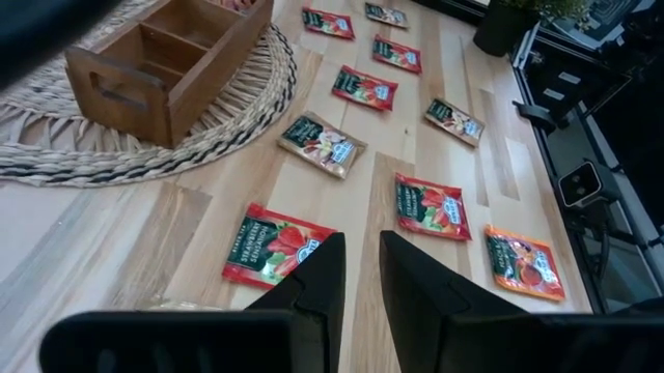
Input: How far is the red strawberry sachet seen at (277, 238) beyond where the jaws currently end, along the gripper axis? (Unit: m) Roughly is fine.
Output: 0.14 metres
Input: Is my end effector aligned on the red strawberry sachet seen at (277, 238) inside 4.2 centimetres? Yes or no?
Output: no
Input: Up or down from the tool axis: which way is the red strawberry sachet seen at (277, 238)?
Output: down
